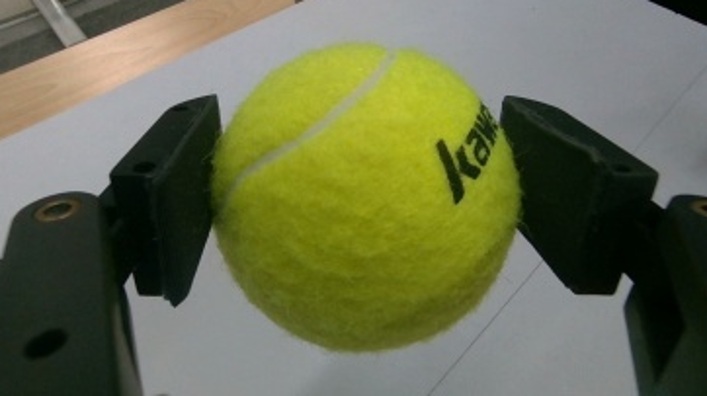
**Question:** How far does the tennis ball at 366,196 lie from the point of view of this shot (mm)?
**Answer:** About 77 mm.

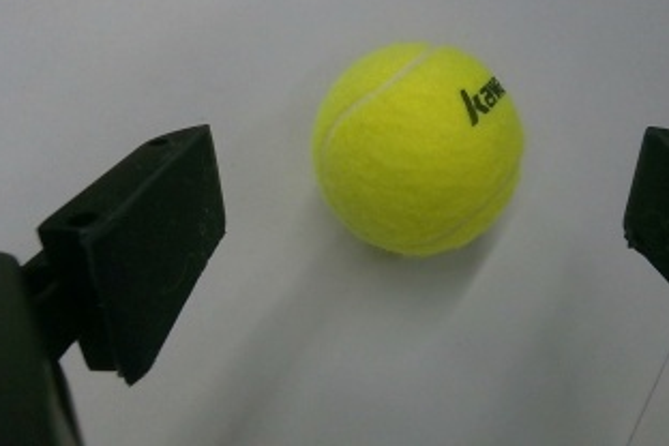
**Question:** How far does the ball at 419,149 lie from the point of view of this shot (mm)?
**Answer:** About 119 mm.

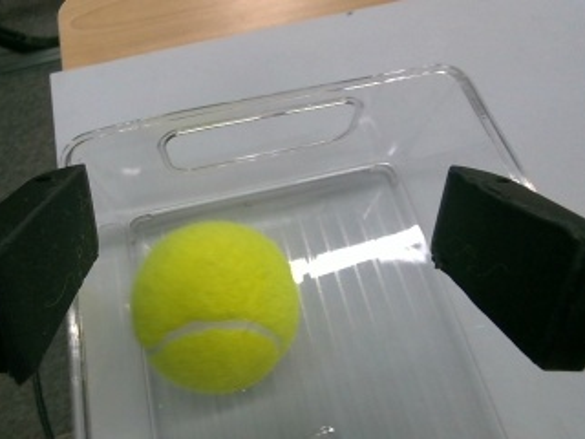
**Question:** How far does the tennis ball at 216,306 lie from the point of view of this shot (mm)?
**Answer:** About 139 mm.

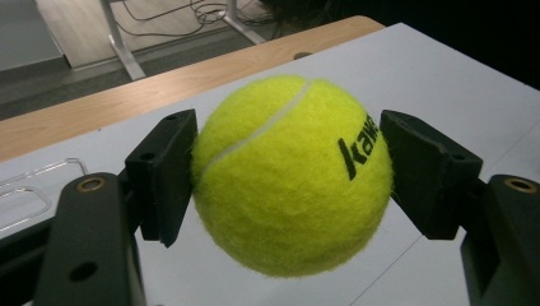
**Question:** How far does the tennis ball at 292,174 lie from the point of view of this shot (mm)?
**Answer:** About 77 mm.

